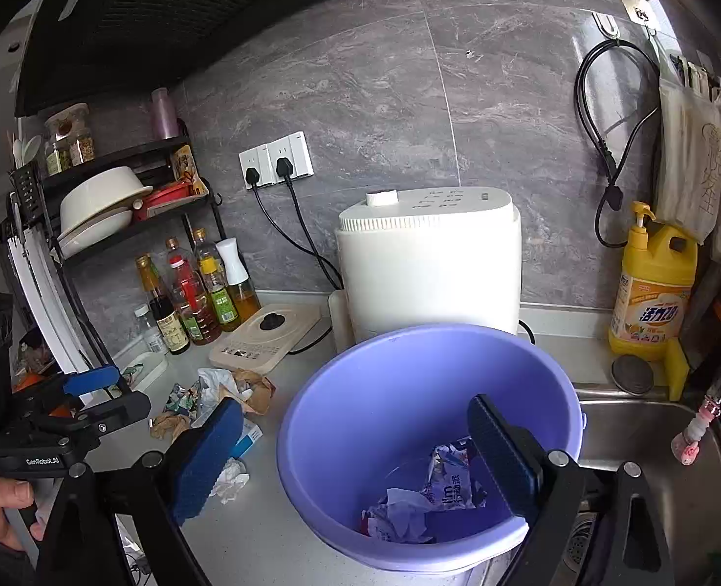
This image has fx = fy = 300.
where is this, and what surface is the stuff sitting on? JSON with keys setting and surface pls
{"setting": "kitchen", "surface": "light-colored countertop"}
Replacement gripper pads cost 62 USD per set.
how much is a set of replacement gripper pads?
A set costs 62 USD.
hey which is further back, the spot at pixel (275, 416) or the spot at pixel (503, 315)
The spot at pixel (275, 416).
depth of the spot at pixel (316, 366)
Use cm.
50.7 cm.
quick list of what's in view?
There's a purple bucket with trash in it, a white countertop appliance, a cream hot plate, sauce bottles, crumpled wrappers, a shelf with bowls, a yellow pump bottle and a sink.
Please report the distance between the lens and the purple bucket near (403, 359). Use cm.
26.2 cm.
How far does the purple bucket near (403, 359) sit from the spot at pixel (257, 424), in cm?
27.1 cm.
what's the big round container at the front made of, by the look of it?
Smooth plastic
